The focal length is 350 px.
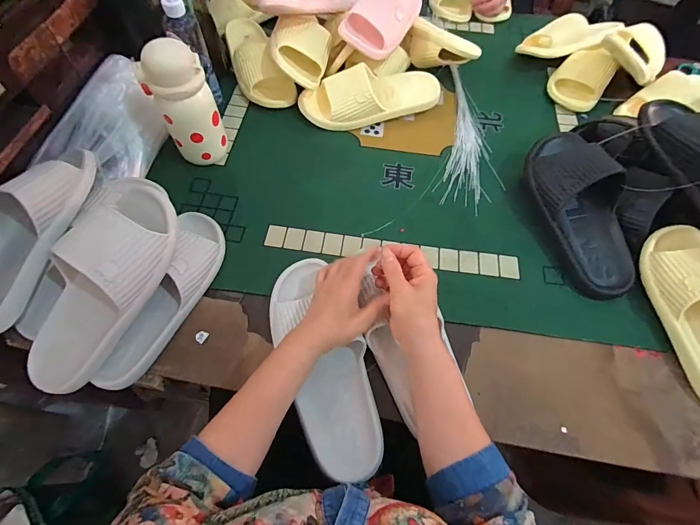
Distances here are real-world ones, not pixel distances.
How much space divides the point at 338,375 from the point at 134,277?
274 mm

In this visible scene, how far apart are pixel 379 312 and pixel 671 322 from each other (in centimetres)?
40.3

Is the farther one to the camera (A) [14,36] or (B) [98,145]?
(B) [98,145]

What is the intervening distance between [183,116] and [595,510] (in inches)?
35.53

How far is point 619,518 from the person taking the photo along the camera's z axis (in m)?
0.515

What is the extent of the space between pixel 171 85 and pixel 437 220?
45.3 cm

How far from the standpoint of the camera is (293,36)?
25.26 inches

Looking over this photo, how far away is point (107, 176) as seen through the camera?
55.5 cm

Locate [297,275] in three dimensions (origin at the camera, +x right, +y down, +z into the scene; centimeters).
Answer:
(-7.6, 1.9, 50.6)

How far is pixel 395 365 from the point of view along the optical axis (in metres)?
0.445

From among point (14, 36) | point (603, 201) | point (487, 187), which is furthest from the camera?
point (487, 187)

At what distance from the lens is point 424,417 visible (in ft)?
1.256

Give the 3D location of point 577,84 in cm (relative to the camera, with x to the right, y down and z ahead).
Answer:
(46.6, -36.3, 71.6)

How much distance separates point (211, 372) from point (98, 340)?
5.35 inches

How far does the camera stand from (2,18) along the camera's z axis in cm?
40.9

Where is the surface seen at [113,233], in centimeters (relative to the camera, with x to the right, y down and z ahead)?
(-26.8, -3.2, 39.7)

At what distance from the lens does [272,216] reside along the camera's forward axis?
1.931ft

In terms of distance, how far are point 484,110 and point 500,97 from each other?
0.057 meters

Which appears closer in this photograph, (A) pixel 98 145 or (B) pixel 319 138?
(A) pixel 98 145

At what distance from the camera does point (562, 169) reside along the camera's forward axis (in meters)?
0.542

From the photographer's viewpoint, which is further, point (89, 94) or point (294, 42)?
point (294, 42)

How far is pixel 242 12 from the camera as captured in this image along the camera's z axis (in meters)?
0.782

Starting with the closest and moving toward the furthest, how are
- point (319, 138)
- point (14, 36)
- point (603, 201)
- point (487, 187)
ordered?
point (14, 36), point (603, 201), point (487, 187), point (319, 138)
